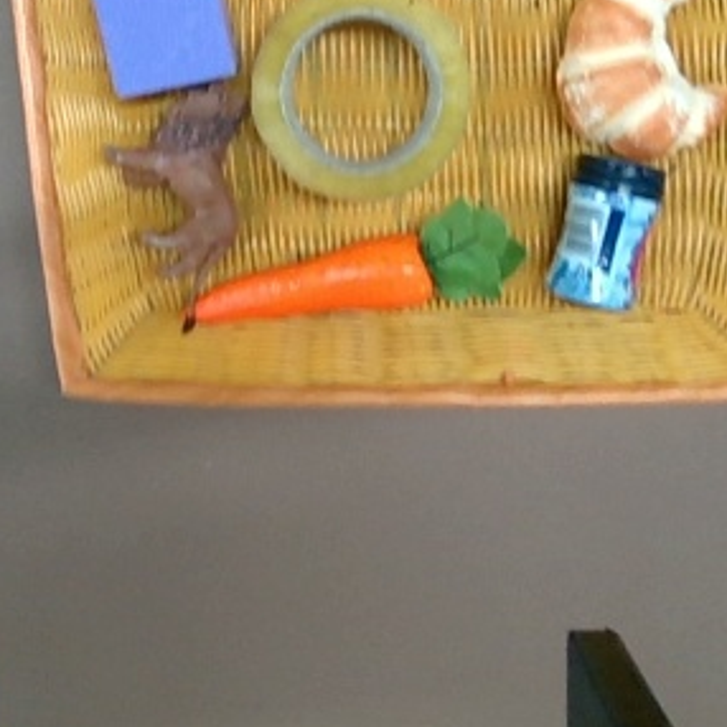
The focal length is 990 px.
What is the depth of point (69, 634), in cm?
61.2
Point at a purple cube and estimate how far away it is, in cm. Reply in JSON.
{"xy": [163, 8], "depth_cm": 47.2}
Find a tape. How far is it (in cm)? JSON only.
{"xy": [387, 6], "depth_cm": 49.8}
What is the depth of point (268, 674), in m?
0.616
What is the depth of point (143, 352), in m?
0.540
